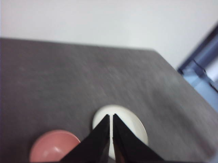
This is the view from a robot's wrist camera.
Along the approach direction, how far is the bowl at pixel <54, 147> past the fingertips in cm? -> 22.6 cm
left shift needed to align gripper with the bowl at pixel <54, 147>? Answer yes or no. -> Yes
In the wrist-mounted camera's picture, how far above or below the tool's aim does the bowl at pixel <54, 147> appear in cm? -> 24.4 cm down
